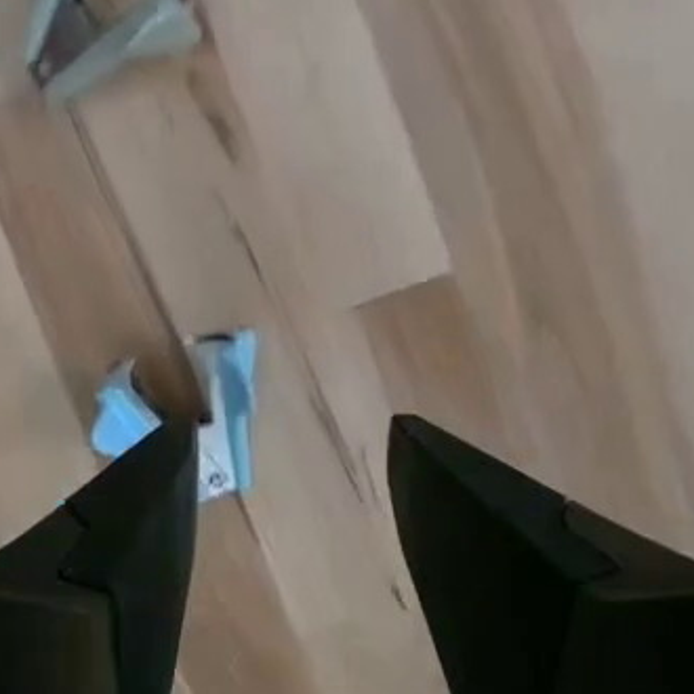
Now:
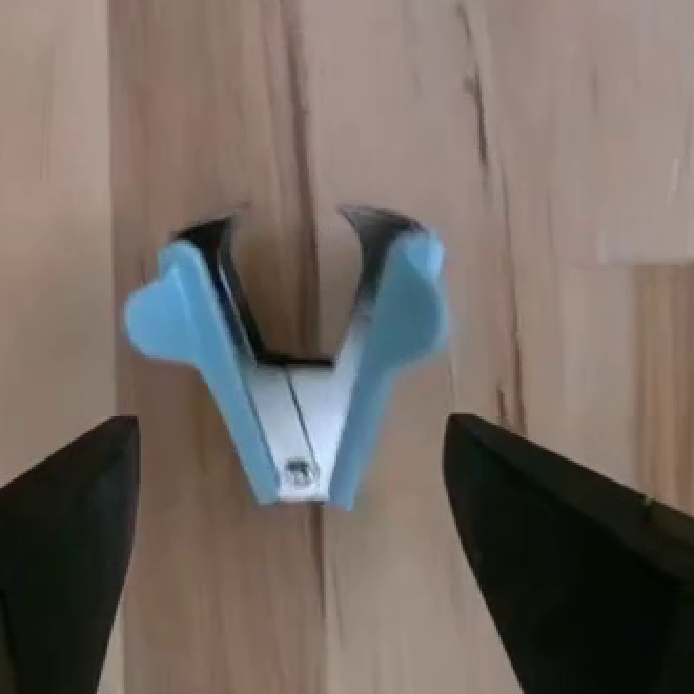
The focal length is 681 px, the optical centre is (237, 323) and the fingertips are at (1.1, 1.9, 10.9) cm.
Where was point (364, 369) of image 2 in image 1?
[230, 416]
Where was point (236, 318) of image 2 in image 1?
[154, 416]
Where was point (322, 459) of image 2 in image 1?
[226, 468]
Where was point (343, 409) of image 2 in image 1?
[226, 439]
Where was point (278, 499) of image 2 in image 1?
[210, 497]
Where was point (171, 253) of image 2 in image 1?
[109, 403]
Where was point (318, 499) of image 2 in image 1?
[232, 489]
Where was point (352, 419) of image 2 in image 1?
[233, 442]
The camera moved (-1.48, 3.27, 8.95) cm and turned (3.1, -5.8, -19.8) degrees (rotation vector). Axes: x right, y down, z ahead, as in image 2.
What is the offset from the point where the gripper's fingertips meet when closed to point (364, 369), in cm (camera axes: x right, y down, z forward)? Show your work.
Match in image 1: (230, 416)
Lens distortion: small
With the camera's turn undone = (230, 416) rotated by (-3.1, 5.8, 19.8) degrees = (260, 457)
Shift in x = 260 − 364 = -104 px
Pixels from centre = 260 − 237 = 23 px
Depth = (focal length × move right − pixels from centre × move ahead) ÷ shift = (681 × (-1.48) − 23 × 8.95) ÷ (-104) = (-1007.88 − 205.85) ÷ (-104) = -1213.73 ÷ (-104) = 11.7 cm
Right of the camera = (x − centre x) × depth ÷ focal length = (364 − 237) × 11.7 ÷ 681 = 2.2 cm
Down from the camera = (y − centre y) × depth ÷ focal length = (369 − 323) × 11.7 ÷ 681 = 0.8 cm
From the fingertips = (right, down, depth) − fingertips = (2.2, 0.8, 11.7) − (1.1, 1.9, 10.9) = (1.1, -1.1, 0.8) cm
Is that point where the fingertips would close? maybe
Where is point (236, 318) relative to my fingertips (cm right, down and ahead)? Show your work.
Match in image 1: (154, 416)
Lens distortion: small
With the camera's turn undone = (154, 416) rotated by (-3.1, 5.8, 19.8) degrees = (189, 430)
Shift in y = 430 − 318 = 112 px
Pixels from centre = 430 − 323 = 107 px
Depth = (focal length × move down − pixels from centre × move ahead) ÷ shift = (681 × 3.27 − 107 × 8.95) ÷ 112 = (2226.87 − 957.65) ÷ 112 = 1269.22 ÷ 112 = 11.3 cm
Right of the camera = (x − centre x) × depth ÷ focal length = (236 − 237) × 11.3 ÷ 681 = 0.0 cm
Down from the camera = (y − centre y) × depth ÷ focal length = (318 − 323) × 11.3 ÷ 681 = -0.1 cm
From the fingertips = (right, down, depth) − fingertips = (0.0, -0.1, 11.3) − (1.1, 1.9, 10.9) = (-1.1, -2.0, 0.4) cm
Is that point where the fingertips would close? maybe
